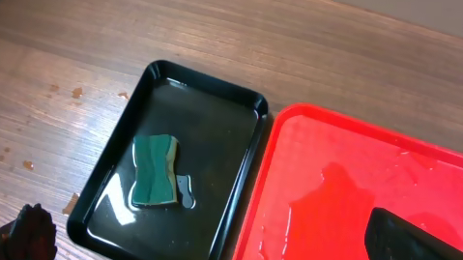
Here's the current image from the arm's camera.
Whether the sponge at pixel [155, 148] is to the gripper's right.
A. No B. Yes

A

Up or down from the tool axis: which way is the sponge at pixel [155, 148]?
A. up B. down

B

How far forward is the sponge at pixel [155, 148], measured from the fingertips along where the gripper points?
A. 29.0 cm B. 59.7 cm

A

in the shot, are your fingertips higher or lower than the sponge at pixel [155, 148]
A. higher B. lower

B

